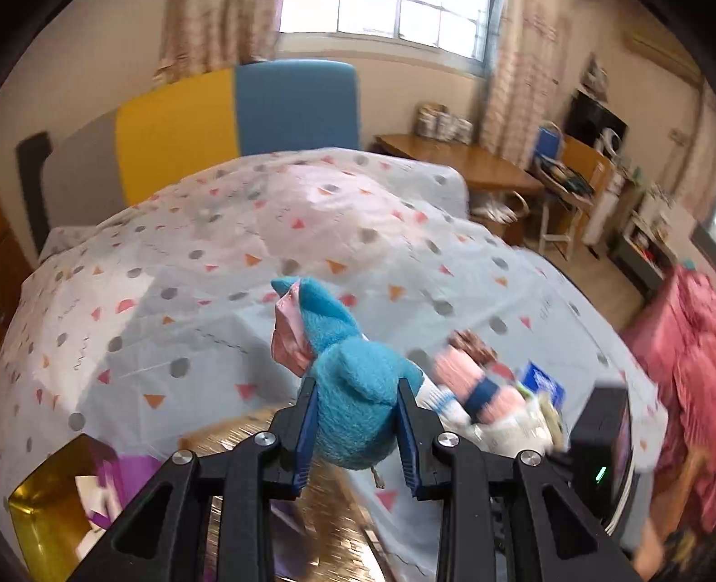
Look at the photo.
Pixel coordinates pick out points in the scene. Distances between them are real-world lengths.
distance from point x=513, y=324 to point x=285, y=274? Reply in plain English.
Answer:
~0.378m
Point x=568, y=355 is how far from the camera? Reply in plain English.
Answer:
0.348m, roughly.
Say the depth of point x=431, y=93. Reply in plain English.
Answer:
It's roughly 1.011m from the lens.
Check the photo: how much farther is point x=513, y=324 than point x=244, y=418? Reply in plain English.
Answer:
0.215m, approximately.
